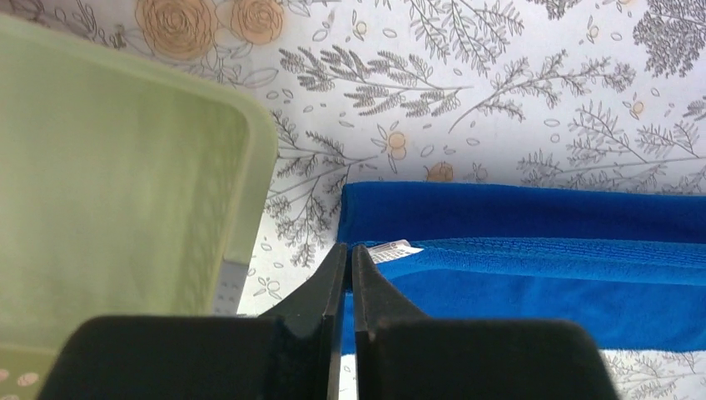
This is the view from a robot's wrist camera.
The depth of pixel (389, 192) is 212 millimetres.
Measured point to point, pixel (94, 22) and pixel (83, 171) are 79 millimetres apart.
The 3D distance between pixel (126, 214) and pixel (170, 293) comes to 58 millimetres.
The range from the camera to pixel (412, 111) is 218 millimetres.
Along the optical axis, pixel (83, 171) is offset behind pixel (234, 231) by 58 millimetres.
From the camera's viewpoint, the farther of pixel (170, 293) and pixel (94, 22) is pixel (170, 293).
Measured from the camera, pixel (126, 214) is 209 millimetres away.
